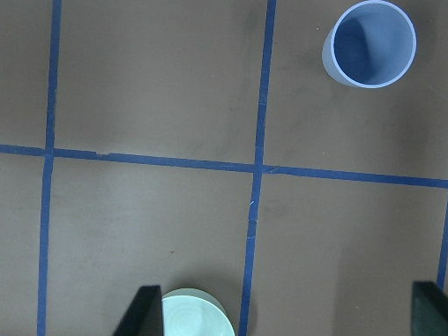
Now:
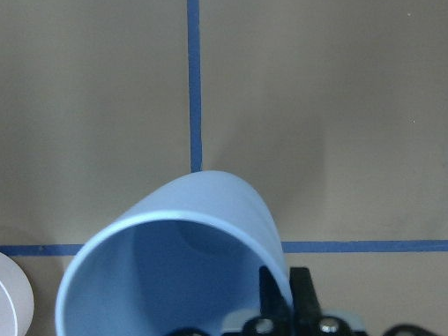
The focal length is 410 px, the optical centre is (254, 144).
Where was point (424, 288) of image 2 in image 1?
[211, 196]
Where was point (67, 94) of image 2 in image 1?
out of view
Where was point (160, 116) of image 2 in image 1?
[28, 51]
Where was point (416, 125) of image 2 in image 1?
[214, 78]
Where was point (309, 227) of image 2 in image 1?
[132, 144]
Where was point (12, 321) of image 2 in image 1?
out of view
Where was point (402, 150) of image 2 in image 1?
[203, 95]
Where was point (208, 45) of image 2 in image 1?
[68, 2]
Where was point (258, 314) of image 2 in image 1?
on the gripper
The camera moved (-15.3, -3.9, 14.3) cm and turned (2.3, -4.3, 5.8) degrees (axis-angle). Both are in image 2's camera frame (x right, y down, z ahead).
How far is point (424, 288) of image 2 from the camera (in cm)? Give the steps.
Match in image 1: (211, 196)
Lens distortion: small
With the camera's turn undone = (211, 196) rotated by (-2.3, 4.3, -5.8) degrees = (248, 215)
Shift in x = 248 - 424 = -176 px
Pixels from centre = 248 - 254 = -6 px
Depth = (focal length * move right - pixels from centre * move ahead) / shift = (410 * (-15.3) - (-6) * 14.3) / (-176) = (-6273 - (-85.8)) / (-176) = -6187.2 / (-176) = 35.2 cm
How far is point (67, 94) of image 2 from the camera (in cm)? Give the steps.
Match in image 1: out of view, so can't triangulate
Depth by eye ~ 35.4 cm
